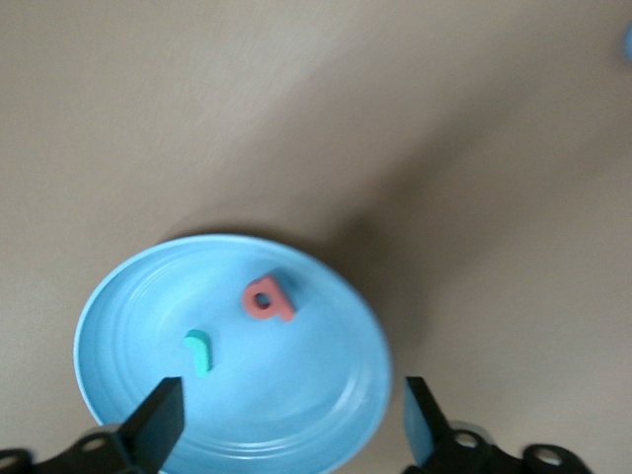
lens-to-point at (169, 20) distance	19 cm
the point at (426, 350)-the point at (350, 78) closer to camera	the point at (350, 78)
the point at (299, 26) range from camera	19 cm
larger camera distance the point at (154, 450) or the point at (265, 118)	the point at (265, 118)
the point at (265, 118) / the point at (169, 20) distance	7 cm
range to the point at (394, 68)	20 cm
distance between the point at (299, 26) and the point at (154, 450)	19 cm
